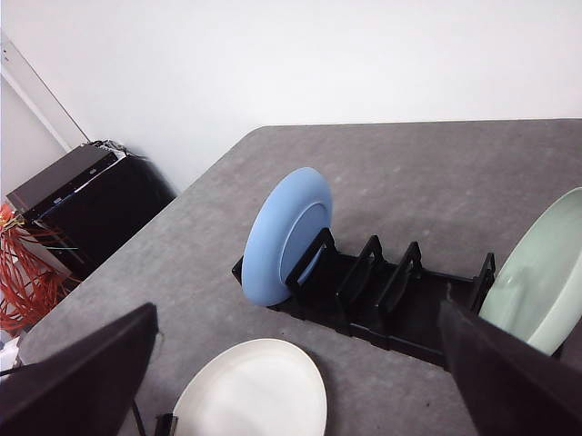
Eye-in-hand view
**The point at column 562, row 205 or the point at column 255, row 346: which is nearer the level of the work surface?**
The point at column 255, row 346

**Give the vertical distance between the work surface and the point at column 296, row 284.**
5.6 cm

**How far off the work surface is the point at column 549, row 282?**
5.7 cm

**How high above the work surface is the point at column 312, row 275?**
3.0 cm

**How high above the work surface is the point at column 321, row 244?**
5.9 cm

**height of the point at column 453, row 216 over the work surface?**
0.0 cm

